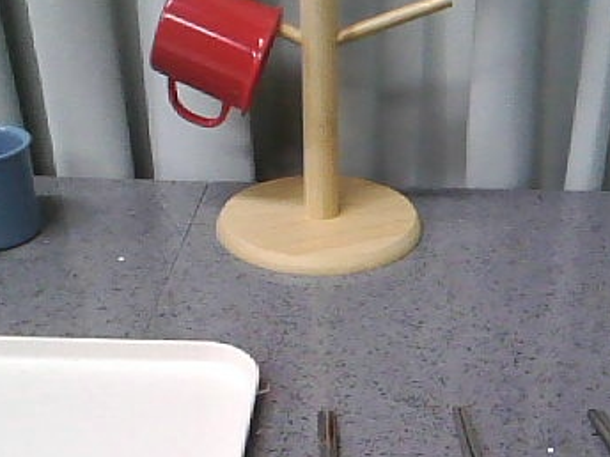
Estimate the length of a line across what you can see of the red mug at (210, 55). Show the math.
Real span ~ 6.8 cm
Endpoints: (155, 34), (259, 74)
Span in the image = sqrt((259 - 155)**2 + (74 - 34)**2) = 111 px
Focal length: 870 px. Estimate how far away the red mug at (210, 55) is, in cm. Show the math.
Distance = focal length * real span / span in the image = 870 * 6.8 / 111 = 53.3 cm
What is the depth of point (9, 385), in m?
0.469
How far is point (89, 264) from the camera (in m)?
0.587
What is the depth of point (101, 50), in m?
0.678
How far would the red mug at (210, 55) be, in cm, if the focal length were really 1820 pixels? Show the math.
Distance = focal length * real span / span in the image = 1820 * 6.8 / 111 = 111.5 cm
